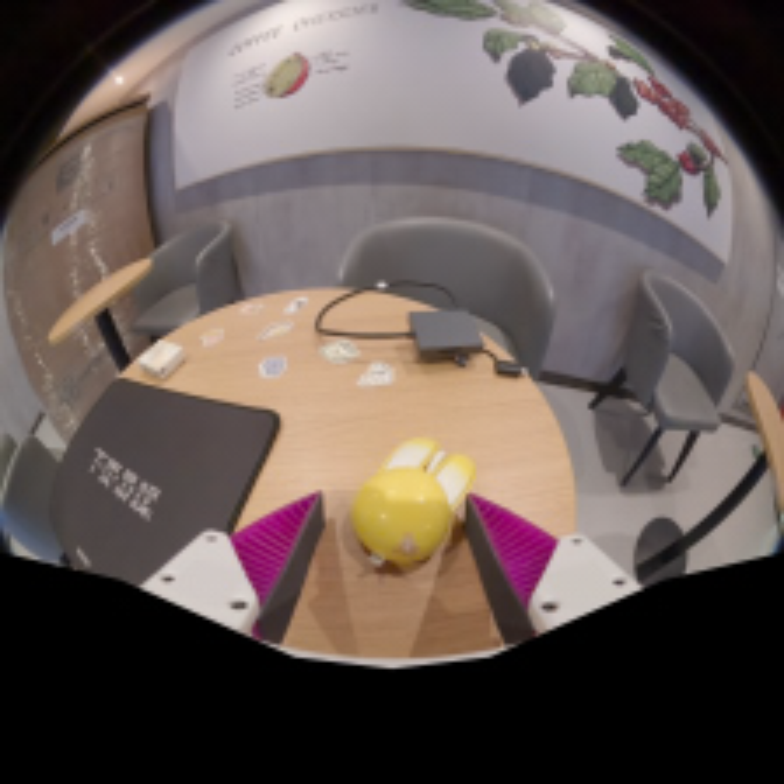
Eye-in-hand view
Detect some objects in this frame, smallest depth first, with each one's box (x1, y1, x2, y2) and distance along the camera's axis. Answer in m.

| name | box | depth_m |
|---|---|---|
| round wooden table | [122, 290, 574, 658] | 0.261 |
| small white box | [140, 340, 186, 378] | 0.300 |
| sticker | [357, 364, 396, 388] | 0.308 |
| sticker | [259, 357, 287, 378] | 0.317 |
| sticker | [318, 340, 360, 364] | 0.335 |
| sticker | [200, 329, 224, 346] | 0.363 |
| gray chair | [340, 217, 556, 378] | 0.927 |
| gray chair | [133, 220, 242, 340] | 1.417 |

